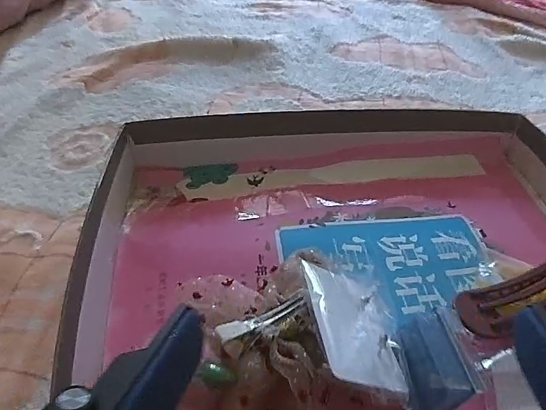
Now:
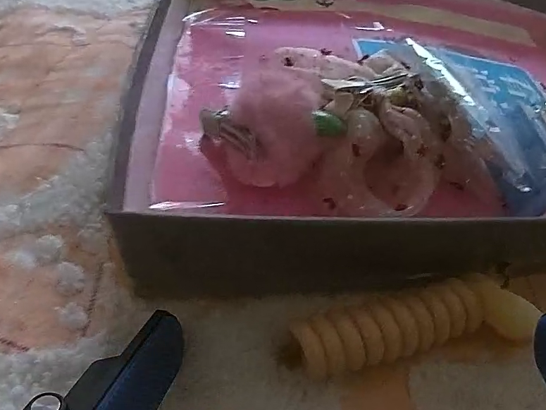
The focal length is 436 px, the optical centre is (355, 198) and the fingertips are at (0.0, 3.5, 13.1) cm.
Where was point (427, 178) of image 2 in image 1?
out of view
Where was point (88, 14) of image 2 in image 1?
[45, 213]
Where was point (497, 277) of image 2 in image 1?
out of view
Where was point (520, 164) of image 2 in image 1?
[406, 387]
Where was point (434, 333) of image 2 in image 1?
out of view
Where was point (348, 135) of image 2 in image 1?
[238, 384]
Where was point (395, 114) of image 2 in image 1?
[280, 359]
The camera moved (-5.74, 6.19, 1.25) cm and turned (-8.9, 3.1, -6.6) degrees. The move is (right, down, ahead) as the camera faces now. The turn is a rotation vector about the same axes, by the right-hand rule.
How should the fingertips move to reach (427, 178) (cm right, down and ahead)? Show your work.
Match in image 1: out of view, so can't triangulate
Depth by eye ≈ 14.7 cm
Right of the camera = (x - centre x) * depth / focal length = (427 - 355) * 14.7 / 436 = 2.4 cm
Down from the camera = (y - centre y) * depth / focal length = (178 - 198) * 14.7 / 436 = -0.7 cm
From the fingertips = (right, down, depth) - fingertips = (2.4, -0.7, 14.7) - (0.0, 3.5, 13.1) = (2.4, -4.2, 1.6) cm
Is that point where the fingertips would close? no
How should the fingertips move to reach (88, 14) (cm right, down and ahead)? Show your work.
Match in image 1: (45, 213)
Lens distortion: too large to triangulate
Depth by eye ≈ 20.9 cm
Right of the camera ≈ -16.1 cm
Down from the camera ≈ -11.0 cm
From the fingertips = (right, down, depth) - fingertips = (-16.1, -11.0, 20.9) - (0.0, 3.5, 13.1) = (-16.1, -14.5, 7.8) cm
Is that point where the fingertips would close? no
